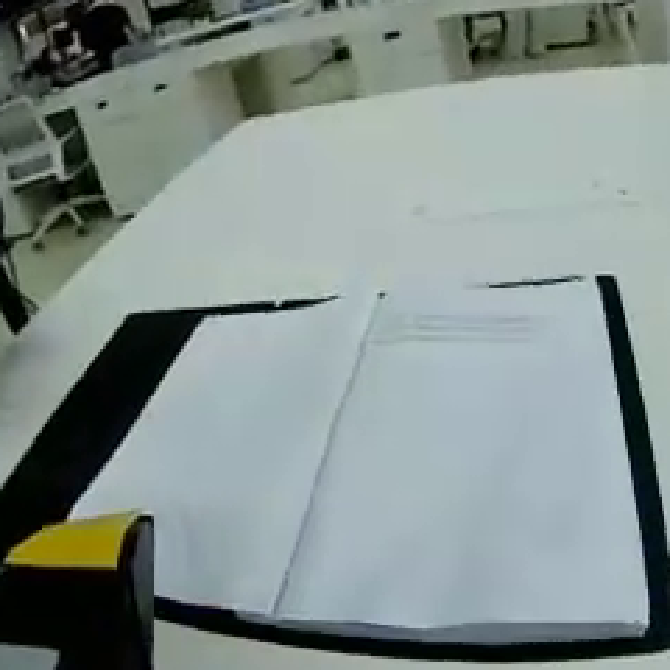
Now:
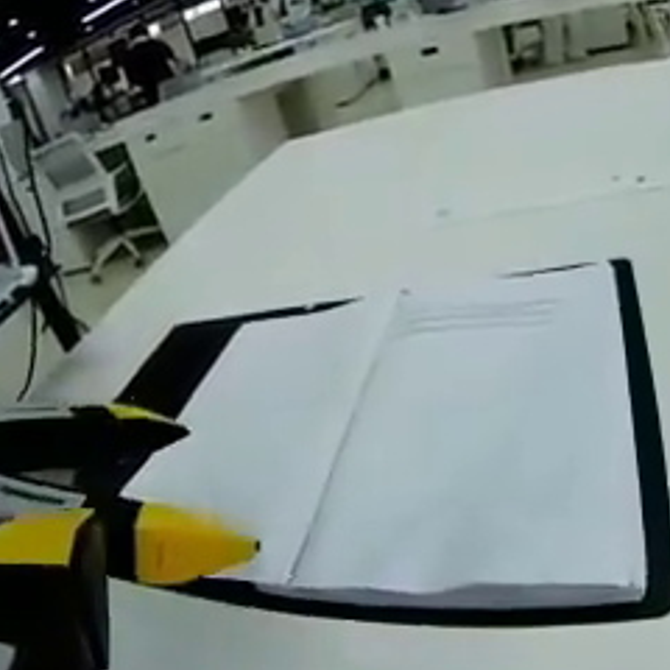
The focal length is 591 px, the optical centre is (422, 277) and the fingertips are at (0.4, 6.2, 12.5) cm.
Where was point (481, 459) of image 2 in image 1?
[475, 485]
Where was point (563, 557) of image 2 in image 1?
[565, 591]
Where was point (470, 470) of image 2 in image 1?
[464, 496]
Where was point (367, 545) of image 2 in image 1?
[358, 574]
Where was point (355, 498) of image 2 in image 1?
[342, 522]
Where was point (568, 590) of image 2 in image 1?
[571, 626]
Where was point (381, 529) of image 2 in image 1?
[372, 556]
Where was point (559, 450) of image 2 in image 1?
[555, 478]
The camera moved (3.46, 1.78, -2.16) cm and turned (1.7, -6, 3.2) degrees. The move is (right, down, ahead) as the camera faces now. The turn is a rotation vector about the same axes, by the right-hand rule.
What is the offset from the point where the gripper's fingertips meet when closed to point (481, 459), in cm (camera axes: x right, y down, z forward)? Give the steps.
Same point in image 1: (475, 485)
Lens distortion: small
With the camera's turn undone = (475, 485) rotated by (-1.7, 6, -3.2) degrees = (552, 503)
Parallax in x = 552 - 481 = 71 px
Pixels from centre = 552 - 422 = 130 px
Depth = (focal length · move right - pixels from centre · move ahead) / parallax = (591 · 3.46 - 130 · (-2.16)) / 71 = (2044.86 - (-280.8)) / 71 = 2325.66 / 71 = 32.8 cm
Right of the camera ≈ 3.4 cm
Down from the camera ≈ 10.5 cm
From the fingertips = (right, down, depth) - fingertips = (3.4, 10.5, 32.8) - (0.4, 6.2, 12.5) = (3.0, 4.3, 20.3) cm
Between the fingers? no
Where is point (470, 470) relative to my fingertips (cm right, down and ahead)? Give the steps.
Same point in image 1: (464, 496)
Lens distortion: small
With the camera's turn undone = (464, 496) rotated by (-1.7, 6, -3.2) degrees = (541, 515)
Parallax in x = 541 - 470 = 71 px
Pixels from centre = 541 - 422 = 119 px
Depth = (focal length · move right - pixels from centre · move ahead) / parallax = (591 · 3.46 - 119 · (-2.16)) / 71 = (2044.86 - (-257.04)) / 71 = 2301.9 / 71 = 32.4 cm
Right of the camera ≈ 2.7 cm
Down from the camera ≈ 11.0 cm
From the fingertips = (right, down, depth) - fingertips = (2.7, 11.0, 32.4) - (0.4, 6.2, 12.5) = (2.3, 4.8, 19.9) cm
Between the fingers? no
